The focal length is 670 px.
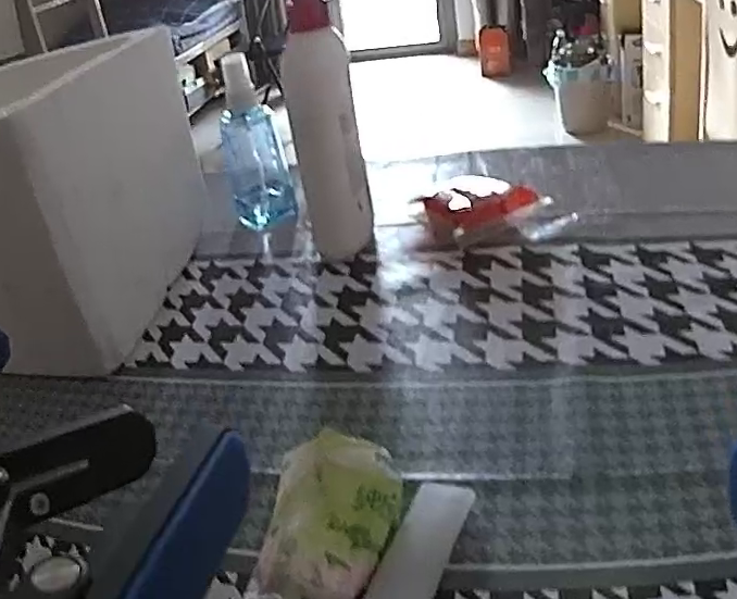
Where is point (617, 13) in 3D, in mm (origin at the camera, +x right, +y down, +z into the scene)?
(945, -1117, 2291)

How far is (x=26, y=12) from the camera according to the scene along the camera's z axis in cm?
161.7

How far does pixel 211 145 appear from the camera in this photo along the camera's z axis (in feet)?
9.69

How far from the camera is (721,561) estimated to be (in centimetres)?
20.0

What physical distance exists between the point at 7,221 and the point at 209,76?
3.22 meters

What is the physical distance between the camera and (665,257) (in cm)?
36.8

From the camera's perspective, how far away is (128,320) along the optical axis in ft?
1.26

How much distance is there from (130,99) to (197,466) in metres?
0.33

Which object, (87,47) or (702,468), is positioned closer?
(702,468)

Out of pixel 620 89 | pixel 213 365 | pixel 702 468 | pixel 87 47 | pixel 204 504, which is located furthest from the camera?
pixel 620 89

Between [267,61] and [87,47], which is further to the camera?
[267,61]

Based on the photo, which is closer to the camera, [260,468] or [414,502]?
[414,502]

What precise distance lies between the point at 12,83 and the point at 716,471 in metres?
0.51

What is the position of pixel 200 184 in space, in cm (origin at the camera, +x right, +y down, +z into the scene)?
(-12.7, -8.3, 48.1)

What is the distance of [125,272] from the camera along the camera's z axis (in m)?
0.38

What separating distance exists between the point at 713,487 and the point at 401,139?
2.56 m

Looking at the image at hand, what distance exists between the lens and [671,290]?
340 millimetres

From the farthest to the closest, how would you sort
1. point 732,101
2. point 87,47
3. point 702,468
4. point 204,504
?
point 732,101 > point 87,47 > point 702,468 > point 204,504

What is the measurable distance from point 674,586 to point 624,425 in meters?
0.08

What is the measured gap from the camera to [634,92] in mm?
2279

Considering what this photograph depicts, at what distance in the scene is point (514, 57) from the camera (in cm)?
325.4

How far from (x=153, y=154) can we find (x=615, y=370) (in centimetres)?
30.7

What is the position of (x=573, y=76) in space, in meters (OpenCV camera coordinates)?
(0.762, -0.846, 2.339)
